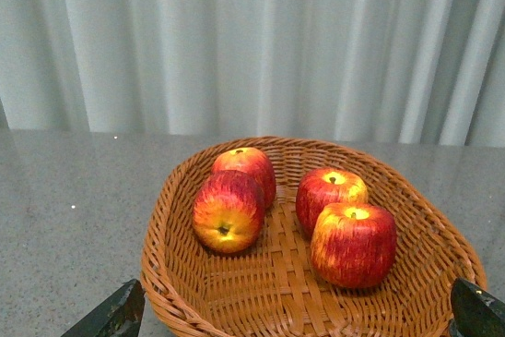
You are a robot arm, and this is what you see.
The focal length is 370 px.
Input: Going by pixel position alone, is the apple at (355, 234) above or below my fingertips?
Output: above
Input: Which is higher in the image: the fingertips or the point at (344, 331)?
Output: the fingertips
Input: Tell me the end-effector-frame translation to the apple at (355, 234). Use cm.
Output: 6.3 cm to the right / 8.4 cm down / 14.7 cm forward
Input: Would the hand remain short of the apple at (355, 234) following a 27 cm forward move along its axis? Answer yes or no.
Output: no
